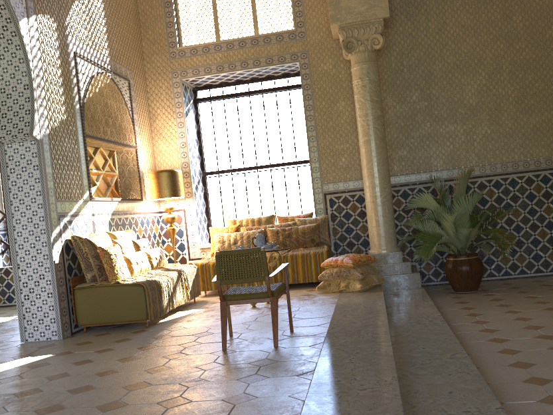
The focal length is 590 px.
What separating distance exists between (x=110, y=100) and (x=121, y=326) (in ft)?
15.5

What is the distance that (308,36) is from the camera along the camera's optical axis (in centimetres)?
1345

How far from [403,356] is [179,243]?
820cm

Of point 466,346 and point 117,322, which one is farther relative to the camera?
point 117,322

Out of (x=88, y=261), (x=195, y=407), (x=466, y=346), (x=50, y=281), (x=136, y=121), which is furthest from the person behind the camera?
(x=136, y=121)

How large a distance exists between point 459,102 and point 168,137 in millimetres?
6672

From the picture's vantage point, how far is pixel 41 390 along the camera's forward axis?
6.15 meters

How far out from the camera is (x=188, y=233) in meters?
13.9

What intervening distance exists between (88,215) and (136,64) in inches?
183

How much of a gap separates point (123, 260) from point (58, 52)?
367 centimetres

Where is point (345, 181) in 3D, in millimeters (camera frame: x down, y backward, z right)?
(-576, -13327, 1555)

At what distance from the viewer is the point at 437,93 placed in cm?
1301

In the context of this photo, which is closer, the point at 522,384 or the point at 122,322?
the point at 522,384

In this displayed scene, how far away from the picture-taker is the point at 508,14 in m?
12.8

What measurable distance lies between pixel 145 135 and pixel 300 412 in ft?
33.0

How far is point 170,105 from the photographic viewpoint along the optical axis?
45.8 feet

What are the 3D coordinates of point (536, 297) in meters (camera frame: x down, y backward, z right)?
(1.59, -10.38, 4.60)

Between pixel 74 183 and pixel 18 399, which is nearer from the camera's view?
pixel 18 399

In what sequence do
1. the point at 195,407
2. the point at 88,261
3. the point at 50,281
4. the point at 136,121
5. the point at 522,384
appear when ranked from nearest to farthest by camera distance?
the point at 195,407 < the point at 522,384 < the point at 50,281 < the point at 88,261 < the point at 136,121

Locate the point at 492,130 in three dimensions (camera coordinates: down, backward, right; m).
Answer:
(-1.66, -12.83, 4.68)

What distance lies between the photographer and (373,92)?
1234 centimetres

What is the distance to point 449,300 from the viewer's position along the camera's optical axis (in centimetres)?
1096

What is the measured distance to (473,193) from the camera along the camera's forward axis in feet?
40.6
